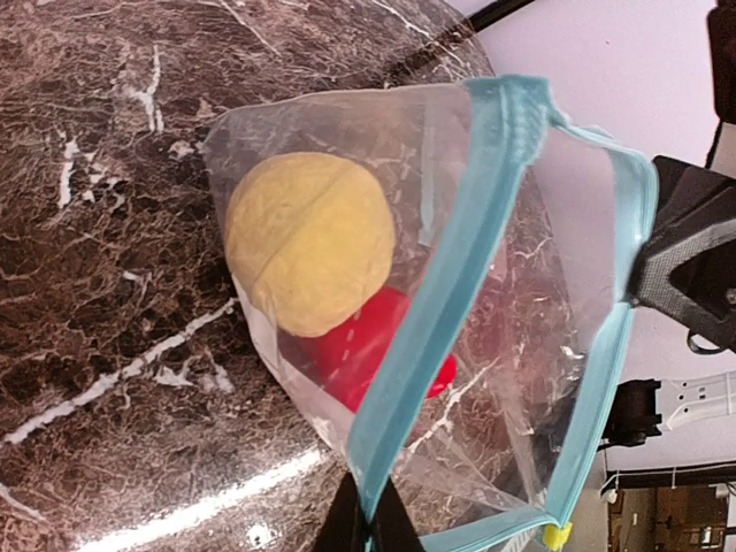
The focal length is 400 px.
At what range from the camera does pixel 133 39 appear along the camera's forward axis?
0.640 feet

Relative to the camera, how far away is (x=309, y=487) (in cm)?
21.8

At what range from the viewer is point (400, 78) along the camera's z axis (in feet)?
1.299

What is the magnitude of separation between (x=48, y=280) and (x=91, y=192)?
2.00 inches

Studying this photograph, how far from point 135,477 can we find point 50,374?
0.064 metres

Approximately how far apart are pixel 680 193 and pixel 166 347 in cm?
24.1

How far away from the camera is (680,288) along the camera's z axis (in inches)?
4.12

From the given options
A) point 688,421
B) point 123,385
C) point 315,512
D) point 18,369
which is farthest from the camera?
point 688,421

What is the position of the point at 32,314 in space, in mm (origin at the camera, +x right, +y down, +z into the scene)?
(-150, 17, 139)

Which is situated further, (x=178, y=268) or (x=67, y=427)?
(x=178, y=268)

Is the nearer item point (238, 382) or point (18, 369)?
point (18, 369)

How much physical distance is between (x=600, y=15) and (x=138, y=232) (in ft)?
2.744

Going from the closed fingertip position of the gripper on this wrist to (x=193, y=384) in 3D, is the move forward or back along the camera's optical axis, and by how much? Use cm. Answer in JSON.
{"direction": "forward", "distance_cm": 9.6}

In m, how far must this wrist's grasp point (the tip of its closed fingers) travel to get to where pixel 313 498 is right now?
0.153

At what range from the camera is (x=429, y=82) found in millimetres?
442

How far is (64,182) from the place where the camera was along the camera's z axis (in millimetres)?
159

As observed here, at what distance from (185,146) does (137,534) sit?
0.215 metres

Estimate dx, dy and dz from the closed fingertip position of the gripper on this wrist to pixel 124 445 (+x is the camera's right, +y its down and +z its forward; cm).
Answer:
(-11.5, 2.7, 6.3)

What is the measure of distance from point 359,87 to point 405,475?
0.335 m

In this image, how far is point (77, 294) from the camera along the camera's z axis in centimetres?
15.6

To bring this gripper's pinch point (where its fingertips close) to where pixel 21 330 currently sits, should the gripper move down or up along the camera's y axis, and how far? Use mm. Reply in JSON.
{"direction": "up", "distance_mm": 30}

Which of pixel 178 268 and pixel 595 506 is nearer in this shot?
pixel 178 268

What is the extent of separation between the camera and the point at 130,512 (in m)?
0.146

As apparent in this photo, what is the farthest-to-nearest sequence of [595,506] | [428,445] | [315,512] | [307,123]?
[595,506]
[428,445]
[315,512]
[307,123]

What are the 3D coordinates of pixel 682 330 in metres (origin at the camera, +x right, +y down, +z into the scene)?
(0.590, 0.096, 0.544)

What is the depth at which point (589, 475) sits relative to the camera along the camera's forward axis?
0.564 m

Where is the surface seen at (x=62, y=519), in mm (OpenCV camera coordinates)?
(-137, 112, 122)
